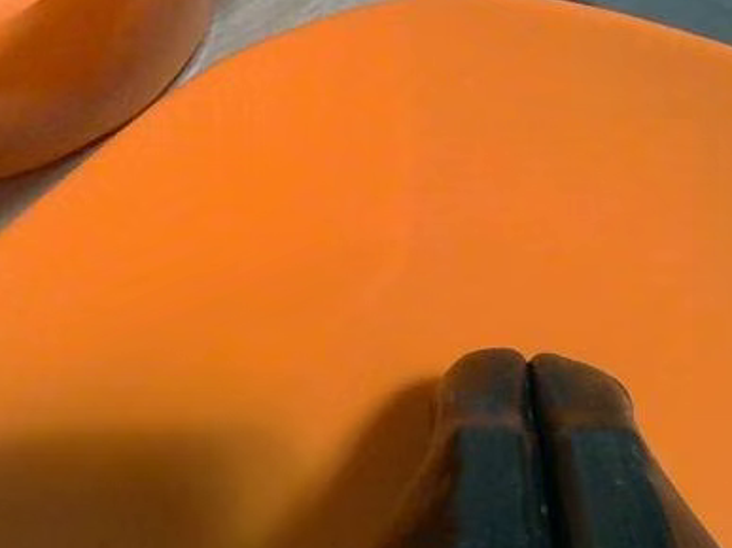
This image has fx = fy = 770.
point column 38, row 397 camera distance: 12.2 cm
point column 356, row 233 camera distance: 12.7 cm
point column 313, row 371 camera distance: 11.5 cm
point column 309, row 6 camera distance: 20.6 cm
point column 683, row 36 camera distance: 13.1 cm
